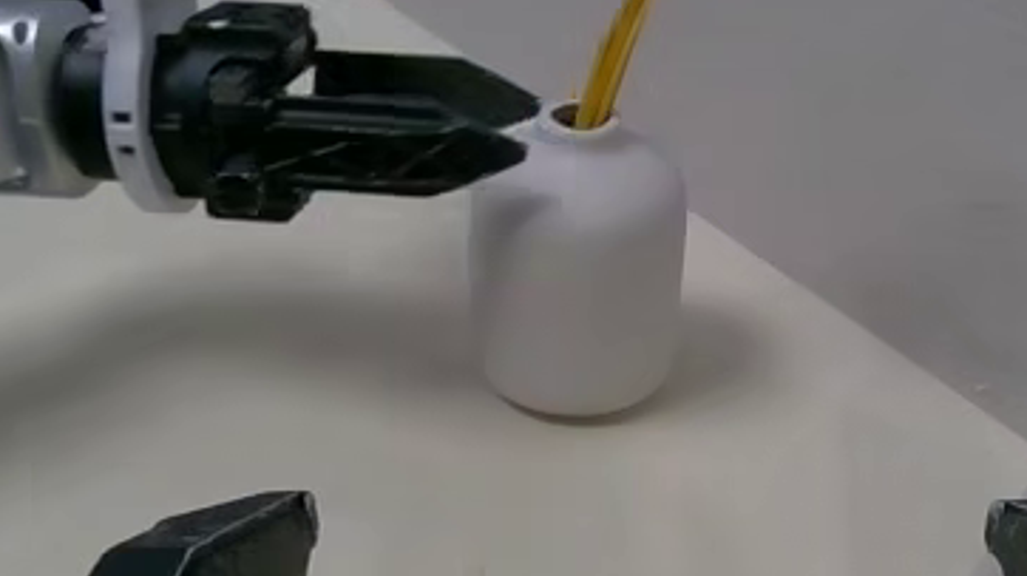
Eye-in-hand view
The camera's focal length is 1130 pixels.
A grasp on the tall vase at (580, 231) requires a jaw opening of about 0.067 m.
From the viewpoint of this photo, the tall vase at (580, 231) is 0.334 m away.
